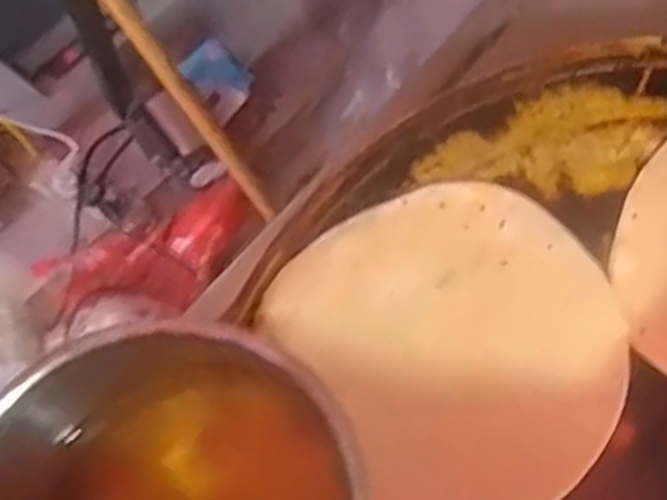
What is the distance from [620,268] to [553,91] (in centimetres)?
12.9

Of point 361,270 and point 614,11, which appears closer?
point 361,270

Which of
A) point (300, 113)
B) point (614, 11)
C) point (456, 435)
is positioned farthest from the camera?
point (300, 113)

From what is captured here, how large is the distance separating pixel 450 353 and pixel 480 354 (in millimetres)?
18

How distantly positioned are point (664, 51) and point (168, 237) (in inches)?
34.84

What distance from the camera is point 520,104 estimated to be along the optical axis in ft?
1.756

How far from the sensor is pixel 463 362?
0.508m

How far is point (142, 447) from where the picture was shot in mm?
441

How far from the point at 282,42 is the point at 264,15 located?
0.205 feet

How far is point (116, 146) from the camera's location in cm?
136.7

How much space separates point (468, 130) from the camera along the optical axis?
53.9 centimetres

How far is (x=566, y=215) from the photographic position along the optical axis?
0.513 m

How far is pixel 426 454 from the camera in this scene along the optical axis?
0.500 meters

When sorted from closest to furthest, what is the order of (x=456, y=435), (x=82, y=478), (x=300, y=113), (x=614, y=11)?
(x=82, y=478)
(x=456, y=435)
(x=614, y=11)
(x=300, y=113)

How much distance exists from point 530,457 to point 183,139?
0.862 m

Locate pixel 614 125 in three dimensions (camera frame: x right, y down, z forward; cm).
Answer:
(18.1, -8.1, 52.3)

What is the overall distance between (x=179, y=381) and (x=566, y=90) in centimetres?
29.7

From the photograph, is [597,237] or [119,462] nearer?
[119,462]

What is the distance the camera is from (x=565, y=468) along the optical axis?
480mm

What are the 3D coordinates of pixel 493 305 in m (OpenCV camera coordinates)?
(0.098, 0.035, 0.510)

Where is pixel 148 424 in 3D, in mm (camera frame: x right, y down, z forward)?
(-86, 85, 443)

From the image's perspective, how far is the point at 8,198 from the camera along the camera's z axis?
1.351 meters

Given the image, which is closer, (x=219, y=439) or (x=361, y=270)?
(x=219, y=439)
